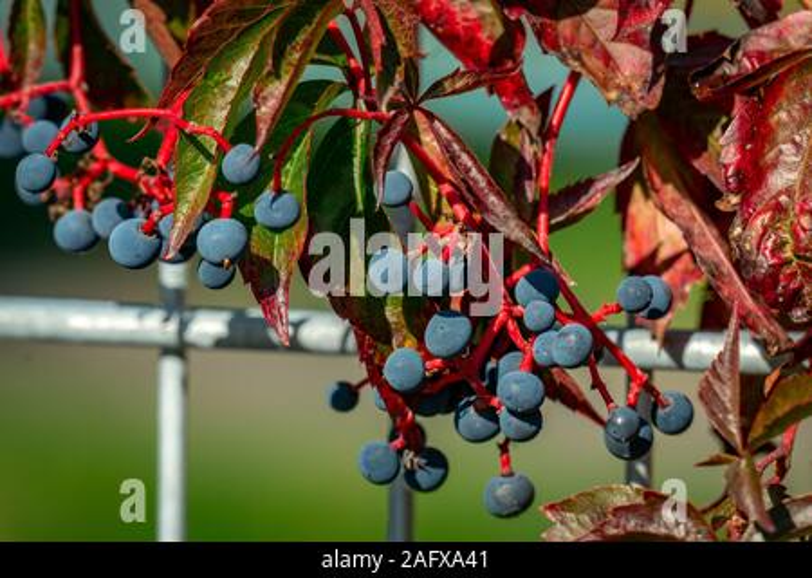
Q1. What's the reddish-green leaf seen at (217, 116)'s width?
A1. approx. 0.017 m

